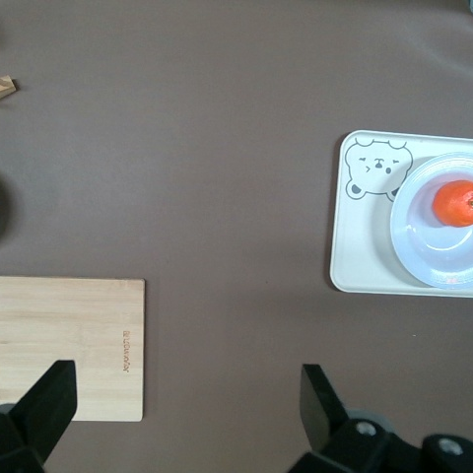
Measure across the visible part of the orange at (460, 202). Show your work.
Actual span ≈ 7.5 cm
Edges: (460, 179), (460, 227)
Apparent span = 227 - 179 = 48 px
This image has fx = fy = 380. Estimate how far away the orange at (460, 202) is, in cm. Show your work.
Distance from the camera = focal length * actual span / apparent span = 380 * 7.5 / 48 = 59.4 cm
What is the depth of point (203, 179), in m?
0.619
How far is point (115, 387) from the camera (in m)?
0.627
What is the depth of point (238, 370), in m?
0.645
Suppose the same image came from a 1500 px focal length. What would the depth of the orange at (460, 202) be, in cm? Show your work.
Distance from the camera = focal length * actual span / apparent span = 1500 * 7.5 / 48 = 234.4 cm
